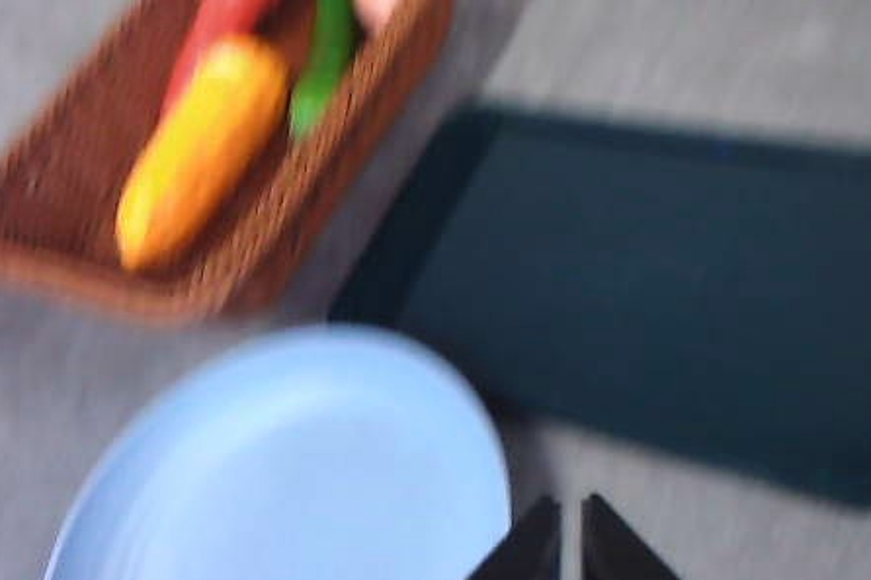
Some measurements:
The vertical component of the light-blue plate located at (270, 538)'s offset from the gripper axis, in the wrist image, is 151 millimetres down.
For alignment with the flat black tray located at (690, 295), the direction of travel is right.
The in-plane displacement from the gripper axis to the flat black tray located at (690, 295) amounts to 53 millimetres to the right and 58 millimetres down.
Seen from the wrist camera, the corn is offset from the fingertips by 188 millimetres to the left.
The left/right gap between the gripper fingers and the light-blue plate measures 124 millimetres to the left.
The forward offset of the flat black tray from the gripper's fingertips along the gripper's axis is 248 millimetres.
